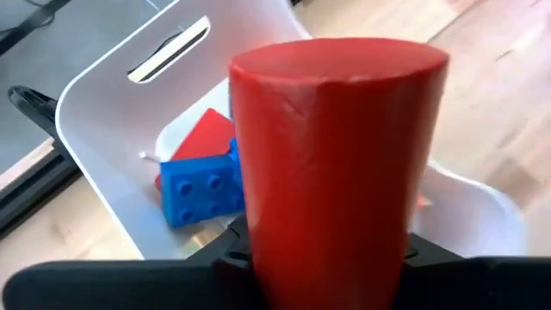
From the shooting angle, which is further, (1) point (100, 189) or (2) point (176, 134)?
(2) point (176, 134)

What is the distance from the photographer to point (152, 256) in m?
0.126

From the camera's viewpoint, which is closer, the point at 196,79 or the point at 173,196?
the point at 173,196

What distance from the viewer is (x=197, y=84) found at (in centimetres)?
20.5

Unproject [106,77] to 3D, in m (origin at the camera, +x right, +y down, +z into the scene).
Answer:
(-0.100, -0.047, 0.161)

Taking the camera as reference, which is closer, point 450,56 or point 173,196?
point 173,196

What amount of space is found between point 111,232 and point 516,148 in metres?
0.303

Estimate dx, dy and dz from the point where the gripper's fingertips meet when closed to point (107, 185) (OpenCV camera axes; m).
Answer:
(-0.096, -0.005, 0.030)

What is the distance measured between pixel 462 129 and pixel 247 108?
208 mm

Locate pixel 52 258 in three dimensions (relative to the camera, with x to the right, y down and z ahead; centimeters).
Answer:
(-17.1, 7.6, 20.9)

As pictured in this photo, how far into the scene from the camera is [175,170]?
0.481 feet

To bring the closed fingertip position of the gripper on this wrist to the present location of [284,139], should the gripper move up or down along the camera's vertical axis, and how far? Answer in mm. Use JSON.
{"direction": "up", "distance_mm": 22}

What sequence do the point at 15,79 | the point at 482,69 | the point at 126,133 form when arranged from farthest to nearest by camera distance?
the point at 15,79, the point at 482,69, the point at 126,133

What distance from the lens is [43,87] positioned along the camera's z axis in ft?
4.207

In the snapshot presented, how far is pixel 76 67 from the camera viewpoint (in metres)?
1.283

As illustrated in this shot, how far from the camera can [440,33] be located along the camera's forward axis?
0.217 m

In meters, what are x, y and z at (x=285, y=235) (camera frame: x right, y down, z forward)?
(0.001, 0.015, 0.053)

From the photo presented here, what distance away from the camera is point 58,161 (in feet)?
0.677

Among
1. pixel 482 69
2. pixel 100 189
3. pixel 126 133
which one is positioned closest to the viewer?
pixel 100 189

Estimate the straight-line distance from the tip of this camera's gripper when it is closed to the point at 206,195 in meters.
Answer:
0.064

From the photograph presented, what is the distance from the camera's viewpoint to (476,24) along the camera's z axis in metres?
0.215

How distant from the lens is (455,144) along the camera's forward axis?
200 mm

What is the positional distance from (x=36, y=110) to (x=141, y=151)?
0.258 feet

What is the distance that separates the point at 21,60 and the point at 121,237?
1663mm

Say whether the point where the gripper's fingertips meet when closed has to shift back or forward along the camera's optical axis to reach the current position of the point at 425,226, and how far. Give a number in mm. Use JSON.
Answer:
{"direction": "forward", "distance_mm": 81}

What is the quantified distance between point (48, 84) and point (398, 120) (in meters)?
1.681

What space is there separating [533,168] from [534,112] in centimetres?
4.1
